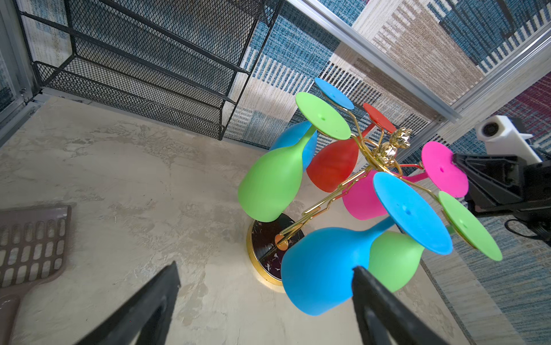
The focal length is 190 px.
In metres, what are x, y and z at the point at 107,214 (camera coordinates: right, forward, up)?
(-0.269, 0.332, -0.076)

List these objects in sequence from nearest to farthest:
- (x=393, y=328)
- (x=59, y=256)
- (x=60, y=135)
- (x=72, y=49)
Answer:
(x=393, y=328)
(x=59, y=256)
(x=60, y=135)
(x=72, y=49)

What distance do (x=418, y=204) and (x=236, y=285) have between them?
315mm

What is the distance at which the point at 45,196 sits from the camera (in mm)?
306

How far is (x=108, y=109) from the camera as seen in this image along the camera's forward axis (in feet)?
1.540

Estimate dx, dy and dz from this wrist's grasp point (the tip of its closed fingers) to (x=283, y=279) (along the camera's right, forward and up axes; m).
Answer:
(0.025, 0.149, -0.082)

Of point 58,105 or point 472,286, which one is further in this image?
point 472,286

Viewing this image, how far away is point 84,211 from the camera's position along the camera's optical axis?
0.318 metres

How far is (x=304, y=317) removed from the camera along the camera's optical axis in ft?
1.241

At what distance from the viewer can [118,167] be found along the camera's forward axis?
39.0cm

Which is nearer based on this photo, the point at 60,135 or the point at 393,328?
the point at 393,328

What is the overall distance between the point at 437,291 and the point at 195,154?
0.921m

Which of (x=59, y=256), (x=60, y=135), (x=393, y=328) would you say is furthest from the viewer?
(x=60, y=135)

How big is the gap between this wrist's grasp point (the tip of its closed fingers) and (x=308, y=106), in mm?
174

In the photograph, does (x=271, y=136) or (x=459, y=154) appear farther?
(x=271, y=136)

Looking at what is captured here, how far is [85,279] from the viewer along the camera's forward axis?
269 mm

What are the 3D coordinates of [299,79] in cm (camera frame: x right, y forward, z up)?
(10.0, 55.6, 23.4)

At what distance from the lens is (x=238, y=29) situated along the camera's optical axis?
17.50 inches

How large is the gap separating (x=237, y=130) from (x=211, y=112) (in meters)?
0.123

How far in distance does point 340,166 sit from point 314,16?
299mm

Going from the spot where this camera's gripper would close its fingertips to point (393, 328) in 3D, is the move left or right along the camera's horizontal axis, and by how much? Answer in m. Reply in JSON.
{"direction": "right", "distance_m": 0.044}

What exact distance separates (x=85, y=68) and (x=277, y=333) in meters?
0.622

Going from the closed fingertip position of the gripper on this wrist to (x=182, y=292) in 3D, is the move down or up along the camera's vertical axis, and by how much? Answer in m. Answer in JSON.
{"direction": "down", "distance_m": 0.139}

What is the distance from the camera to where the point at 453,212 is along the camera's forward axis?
20.8 cm

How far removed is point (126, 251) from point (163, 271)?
0.298 metres

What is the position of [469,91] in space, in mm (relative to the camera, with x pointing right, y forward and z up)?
(723, 676, 247)

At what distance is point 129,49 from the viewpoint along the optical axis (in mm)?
426
